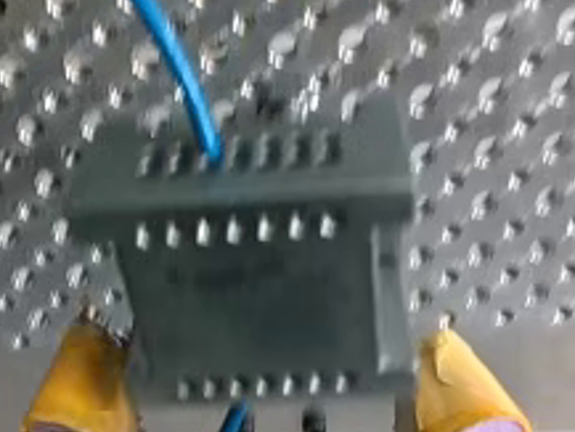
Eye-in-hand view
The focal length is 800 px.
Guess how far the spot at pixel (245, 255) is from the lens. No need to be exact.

Estimated at 11 cm.

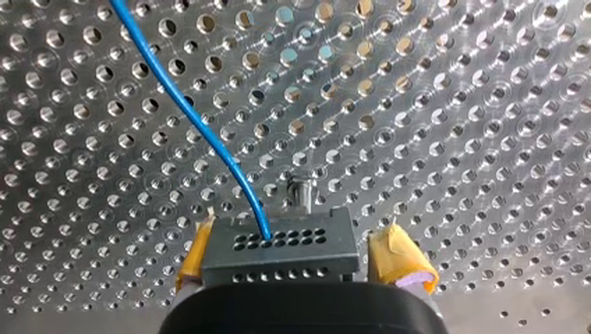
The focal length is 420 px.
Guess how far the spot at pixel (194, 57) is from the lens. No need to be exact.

Estimated at 22 cm.

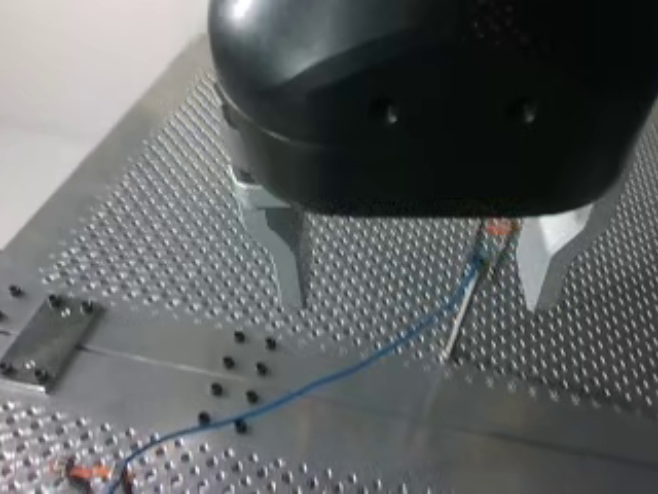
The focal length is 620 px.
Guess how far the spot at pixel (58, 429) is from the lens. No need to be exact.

Estimated at 50 cm.

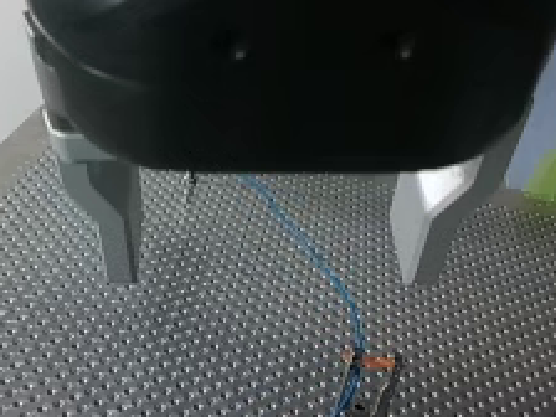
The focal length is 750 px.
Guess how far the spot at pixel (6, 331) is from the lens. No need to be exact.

Estimated at 66 cm.

